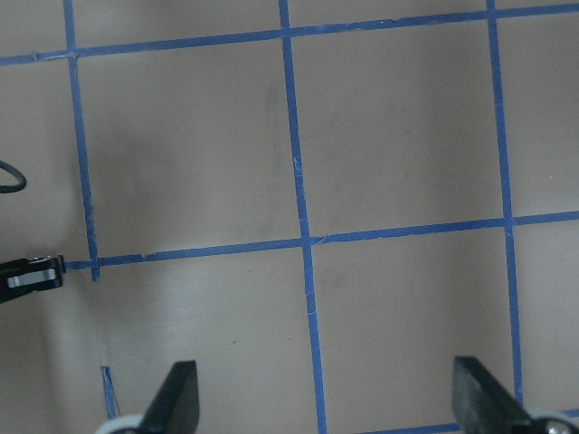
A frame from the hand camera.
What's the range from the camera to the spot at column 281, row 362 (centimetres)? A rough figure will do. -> 49 centimetres
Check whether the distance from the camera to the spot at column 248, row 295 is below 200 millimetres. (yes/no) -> no
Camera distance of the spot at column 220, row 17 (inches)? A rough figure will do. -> 19 inches
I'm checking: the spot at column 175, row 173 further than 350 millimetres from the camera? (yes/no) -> yes
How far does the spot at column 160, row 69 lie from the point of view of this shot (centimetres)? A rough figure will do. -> 47 centimetres
